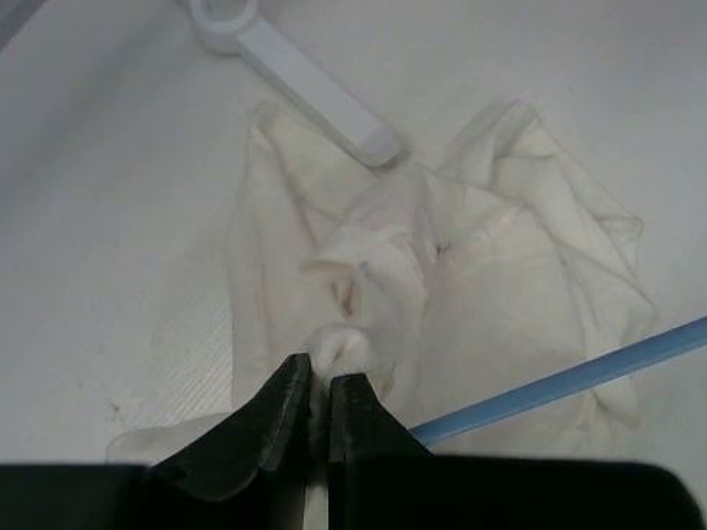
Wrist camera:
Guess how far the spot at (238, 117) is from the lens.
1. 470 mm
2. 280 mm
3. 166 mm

1.

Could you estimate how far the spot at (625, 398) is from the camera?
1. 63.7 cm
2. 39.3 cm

2.

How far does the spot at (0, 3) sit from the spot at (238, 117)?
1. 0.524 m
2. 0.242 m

2.

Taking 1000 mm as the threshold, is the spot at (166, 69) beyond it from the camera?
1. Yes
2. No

2.

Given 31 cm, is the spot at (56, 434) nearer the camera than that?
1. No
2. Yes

1.

